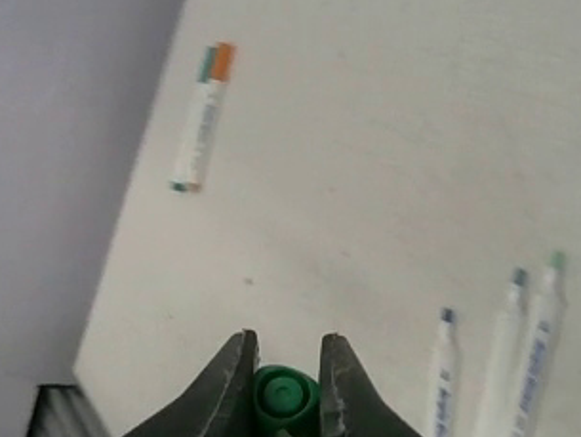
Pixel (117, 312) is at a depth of 717 millimeters.
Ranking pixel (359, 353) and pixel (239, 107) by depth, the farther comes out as pixel (239, 107).
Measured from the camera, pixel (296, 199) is 510 millimeters away.
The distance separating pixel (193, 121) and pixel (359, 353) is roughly 290 millimeters.
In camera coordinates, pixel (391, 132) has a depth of 444 millimeters.
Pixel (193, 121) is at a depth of 640 millimeters.
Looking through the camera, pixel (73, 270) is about 794 millimeters away.
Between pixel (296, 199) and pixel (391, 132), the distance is 94 millimeters.
